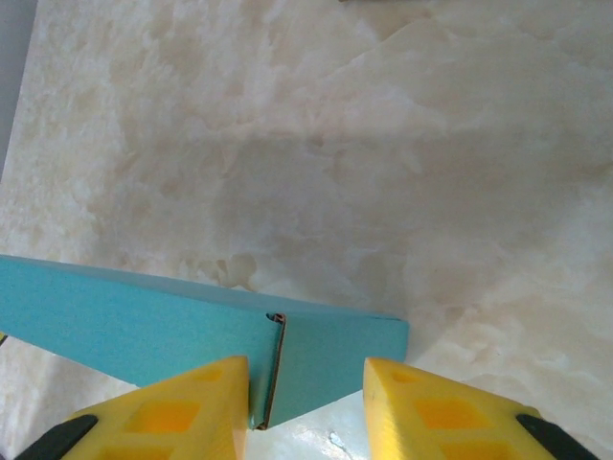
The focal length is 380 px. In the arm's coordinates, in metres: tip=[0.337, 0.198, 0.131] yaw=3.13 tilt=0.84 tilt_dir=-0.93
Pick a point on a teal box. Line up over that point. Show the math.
Teal box: at (144, 330)
Spot straight below the gripper: (440, 338)
Gap right in the picture ≈ -0.061 m
Gap up in the picture ≈ 0.009 m
Picture right, in the arm's axes = (cos(yaw), sin(yaw)) = (cos(3.13), sin(3.13)) = (-1.000, 0.012)
Picture up, in the arm's axes = (-sin(yaw), cos(yaw)) = (-0.012, -1.000)
Move = gap right × picture right + gap up × picture up = -0.061 × (-1.000, 0.012) + 0.009 × (-0.012, -1.000) = (0.061, -0.010) m
Target = tip + move = (0.337, 0.198) + (0.061, -0.010) = (0.398, 0.188) m
Length of the move = √(0.061² + (-0.010)²) = 0.062 m
Lined up before moving (within 0.02 m)? 0.062 ≥ 0.02, so no
